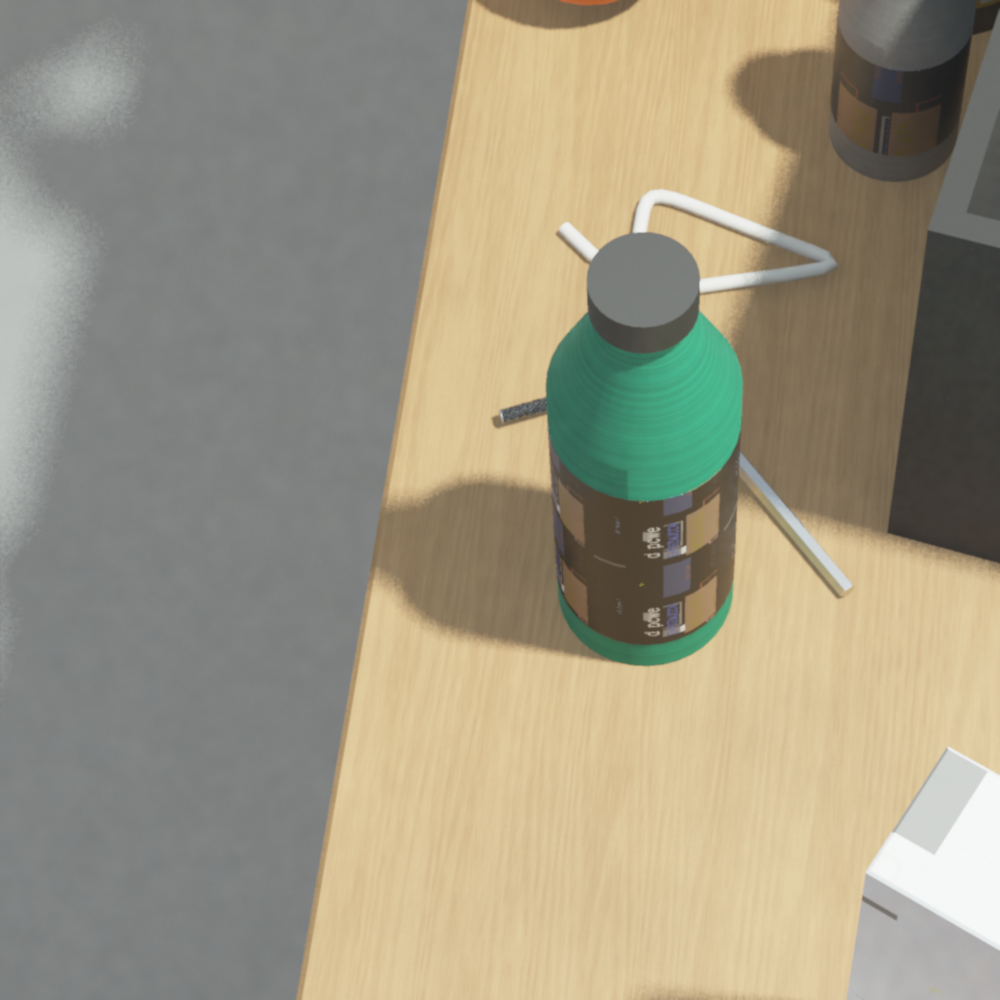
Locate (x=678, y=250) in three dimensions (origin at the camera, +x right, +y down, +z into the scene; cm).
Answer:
(4.7, -6.6, 83.4)

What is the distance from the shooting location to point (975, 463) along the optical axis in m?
0.936

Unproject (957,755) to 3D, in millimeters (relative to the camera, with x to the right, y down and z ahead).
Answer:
(109, 61, 752)

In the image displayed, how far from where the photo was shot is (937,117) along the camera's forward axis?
1027mm

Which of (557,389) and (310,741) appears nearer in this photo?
(557,389)

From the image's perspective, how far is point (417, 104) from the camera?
79.77 inches

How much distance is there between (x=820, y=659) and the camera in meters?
0.969

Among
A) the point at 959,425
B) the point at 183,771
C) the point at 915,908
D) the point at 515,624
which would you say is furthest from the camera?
the point at 183,771

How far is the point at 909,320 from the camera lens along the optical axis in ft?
3.369

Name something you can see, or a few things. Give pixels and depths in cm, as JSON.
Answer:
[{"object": "bottle", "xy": [644, 458], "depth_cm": 86.1}]

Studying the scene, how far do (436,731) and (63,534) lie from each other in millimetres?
953

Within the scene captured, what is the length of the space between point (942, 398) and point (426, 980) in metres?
0.227

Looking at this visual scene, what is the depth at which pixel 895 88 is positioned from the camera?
100.8 cm

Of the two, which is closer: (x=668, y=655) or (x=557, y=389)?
(x=557, y=389)

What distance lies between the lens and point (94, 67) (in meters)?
2.052

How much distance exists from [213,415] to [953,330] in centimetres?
108.4

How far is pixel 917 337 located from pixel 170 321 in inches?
43.93

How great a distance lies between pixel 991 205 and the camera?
3.051 ft
